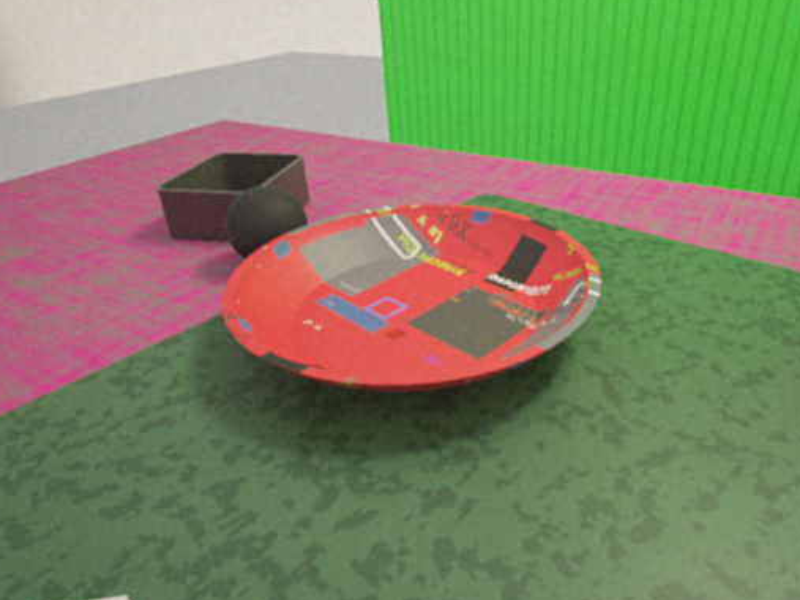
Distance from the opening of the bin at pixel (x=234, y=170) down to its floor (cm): 2.7
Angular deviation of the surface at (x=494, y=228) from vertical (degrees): 46
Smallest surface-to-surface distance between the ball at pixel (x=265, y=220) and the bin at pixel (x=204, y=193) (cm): 0.9
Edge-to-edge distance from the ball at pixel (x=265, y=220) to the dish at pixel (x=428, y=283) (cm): 0.5
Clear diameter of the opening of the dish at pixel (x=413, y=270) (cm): 14.1
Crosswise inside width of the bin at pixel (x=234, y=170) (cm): 5.7
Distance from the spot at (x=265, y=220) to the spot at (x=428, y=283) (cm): 8.3
